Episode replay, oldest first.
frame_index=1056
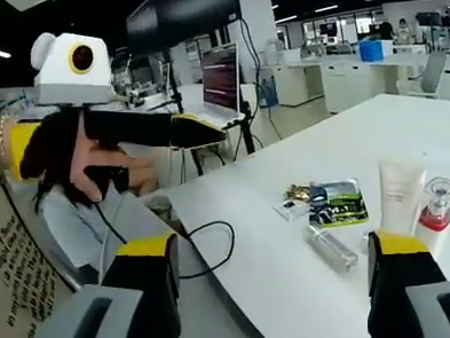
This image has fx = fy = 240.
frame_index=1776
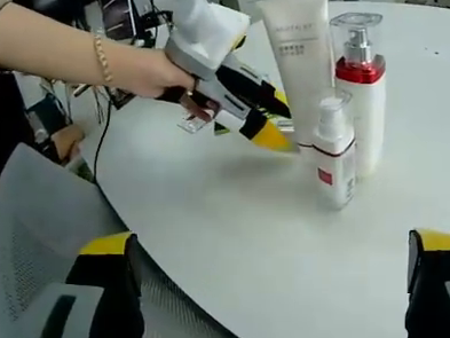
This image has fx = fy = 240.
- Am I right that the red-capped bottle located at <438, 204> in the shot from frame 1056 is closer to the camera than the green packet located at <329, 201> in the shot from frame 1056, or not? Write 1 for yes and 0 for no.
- 1
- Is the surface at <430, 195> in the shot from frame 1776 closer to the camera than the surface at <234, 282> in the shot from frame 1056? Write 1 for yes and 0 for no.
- 1
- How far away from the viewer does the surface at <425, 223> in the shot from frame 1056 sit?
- 20.1 cm.
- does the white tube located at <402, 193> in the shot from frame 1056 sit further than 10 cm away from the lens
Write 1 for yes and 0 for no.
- 1
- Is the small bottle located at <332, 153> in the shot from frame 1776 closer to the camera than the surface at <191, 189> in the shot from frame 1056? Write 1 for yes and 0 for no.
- 1
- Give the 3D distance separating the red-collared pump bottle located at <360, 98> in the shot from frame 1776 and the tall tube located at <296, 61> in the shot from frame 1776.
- 6.4 cm.
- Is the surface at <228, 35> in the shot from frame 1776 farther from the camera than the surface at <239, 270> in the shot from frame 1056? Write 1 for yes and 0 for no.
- 0
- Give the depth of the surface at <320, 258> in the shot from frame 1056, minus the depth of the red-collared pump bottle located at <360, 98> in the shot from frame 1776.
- 20.4 cm.
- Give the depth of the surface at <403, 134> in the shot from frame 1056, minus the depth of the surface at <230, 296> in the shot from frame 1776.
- 41.6 cm.
